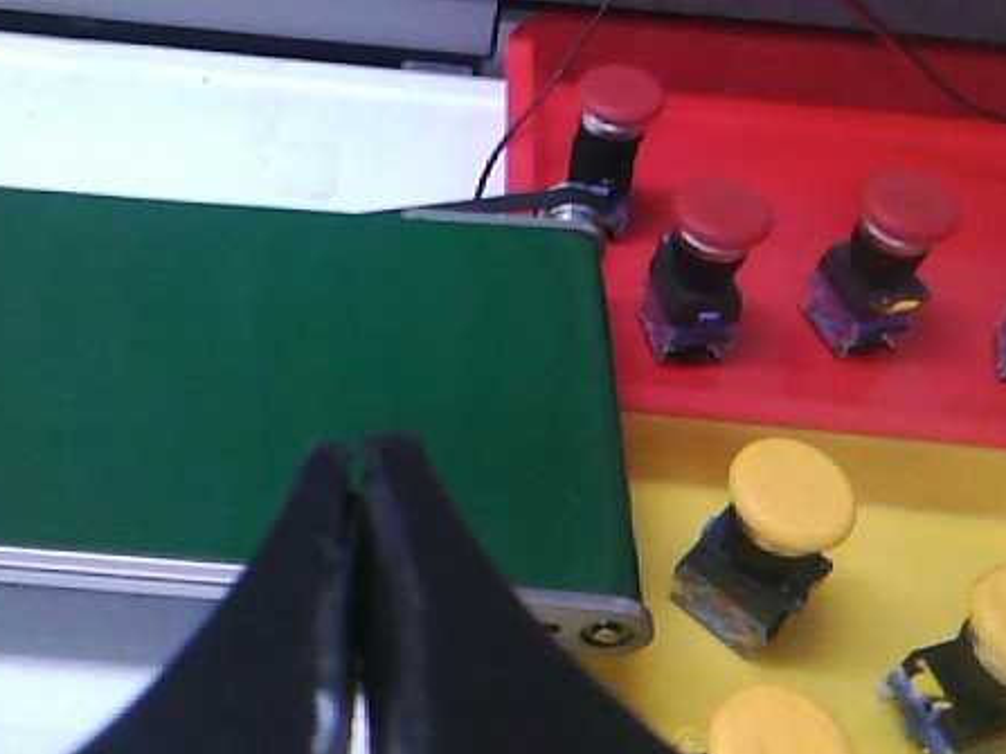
teleop here, will the red button at 617,93 fit between the pads at 20 mm open?

No

